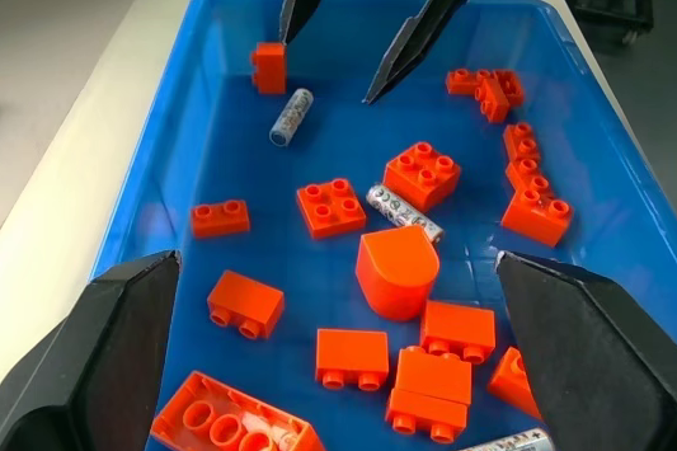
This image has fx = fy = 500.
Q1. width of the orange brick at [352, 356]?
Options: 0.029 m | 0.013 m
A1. 0.029 m

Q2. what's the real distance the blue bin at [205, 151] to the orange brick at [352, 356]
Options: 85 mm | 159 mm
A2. 159 mm

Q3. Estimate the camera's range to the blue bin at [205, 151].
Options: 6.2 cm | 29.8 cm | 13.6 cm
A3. 29.8 cm

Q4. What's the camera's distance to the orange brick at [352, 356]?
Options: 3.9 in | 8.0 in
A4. 8.0 in

